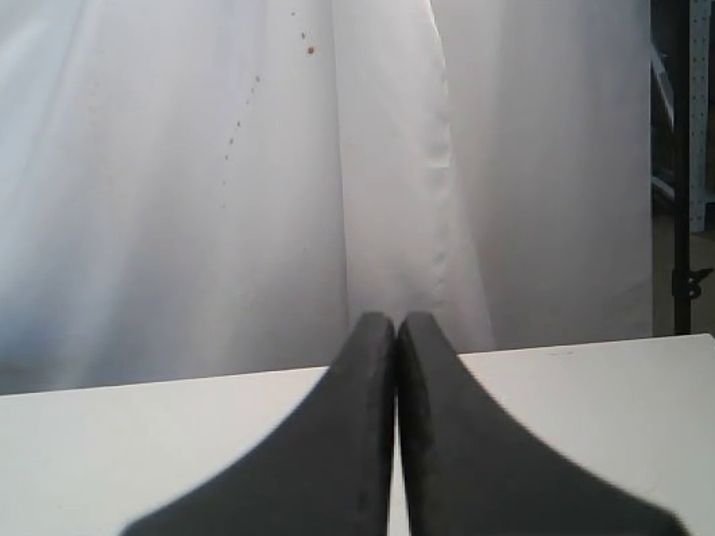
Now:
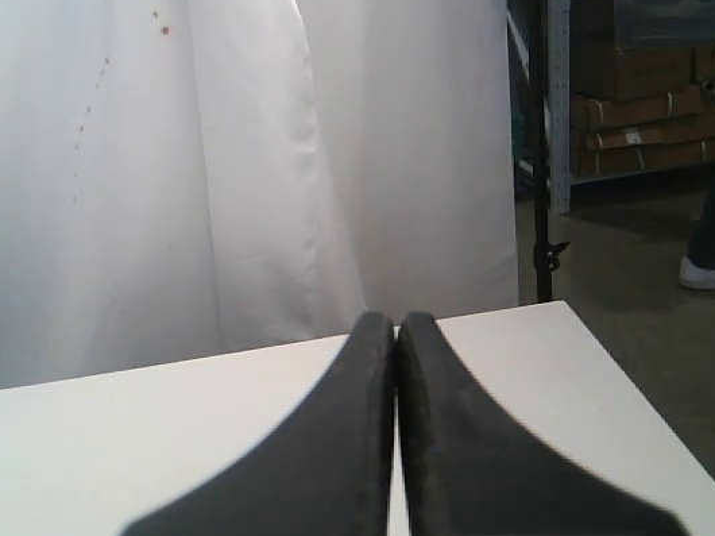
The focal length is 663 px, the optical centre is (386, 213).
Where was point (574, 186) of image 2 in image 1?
[709, 205]
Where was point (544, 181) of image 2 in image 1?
[687, 205]
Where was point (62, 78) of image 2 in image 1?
[217, 95]
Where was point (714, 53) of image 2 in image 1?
out of view
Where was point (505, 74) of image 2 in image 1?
[647, 90]
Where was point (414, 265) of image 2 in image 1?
[542, 284]
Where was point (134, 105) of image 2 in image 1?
[279, 121]
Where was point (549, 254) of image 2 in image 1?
[690, 281]
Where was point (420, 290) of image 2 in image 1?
[547, 310]
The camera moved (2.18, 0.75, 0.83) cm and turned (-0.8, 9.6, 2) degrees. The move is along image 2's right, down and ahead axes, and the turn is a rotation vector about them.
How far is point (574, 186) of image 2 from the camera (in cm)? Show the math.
In image 1: (709, 205)
Lens distortion: small
Corrected for the turn = (709, 205) rotated by (0.8, -9.6, -2) degrees = (580, 188)
Disparity in x = 580 - 574 = 6 px, too small to triangulate
Depth ≈ 318.9 cm
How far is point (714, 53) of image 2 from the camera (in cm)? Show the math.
In image 1: out of view, so can't triangulate
Depth ≈ 297.0 cm
